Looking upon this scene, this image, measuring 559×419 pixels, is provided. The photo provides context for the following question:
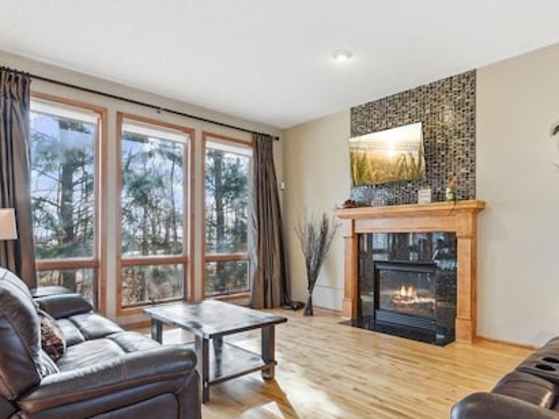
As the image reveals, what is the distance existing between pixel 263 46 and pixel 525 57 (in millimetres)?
2431

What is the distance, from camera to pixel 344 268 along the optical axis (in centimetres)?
489

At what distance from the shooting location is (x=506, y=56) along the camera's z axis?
10.9ft

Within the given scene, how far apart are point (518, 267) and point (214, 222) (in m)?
3.80

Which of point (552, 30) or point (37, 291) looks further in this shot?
point (37, 291)

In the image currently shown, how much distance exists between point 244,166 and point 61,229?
2418mm

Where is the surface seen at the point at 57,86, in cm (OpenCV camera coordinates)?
(-217, -122, 420)

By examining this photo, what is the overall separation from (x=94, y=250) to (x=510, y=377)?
4.20 metres

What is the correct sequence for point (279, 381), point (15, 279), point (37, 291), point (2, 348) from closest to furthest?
point (2, 348), point (15, 279), point (279, 381), point (37, 291)

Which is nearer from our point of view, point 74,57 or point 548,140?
point 548,140

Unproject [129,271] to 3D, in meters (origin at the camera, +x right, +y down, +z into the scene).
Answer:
(-1.69, 0.74, 4.65)

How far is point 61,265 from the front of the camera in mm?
4213

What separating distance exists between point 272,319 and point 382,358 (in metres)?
1.15

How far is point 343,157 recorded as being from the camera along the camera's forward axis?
201 inches

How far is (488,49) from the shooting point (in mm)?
3241

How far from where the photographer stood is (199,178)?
16.8 ft

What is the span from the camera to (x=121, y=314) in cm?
452

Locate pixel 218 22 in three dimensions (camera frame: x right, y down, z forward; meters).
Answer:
(-0.45, -1.46, 3.12)

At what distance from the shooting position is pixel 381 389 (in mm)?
2520

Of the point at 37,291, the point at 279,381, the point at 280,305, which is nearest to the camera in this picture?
the point at 279,381

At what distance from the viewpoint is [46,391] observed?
1545 millimetres

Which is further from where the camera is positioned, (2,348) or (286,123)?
(286,123)

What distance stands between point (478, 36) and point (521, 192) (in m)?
1.46
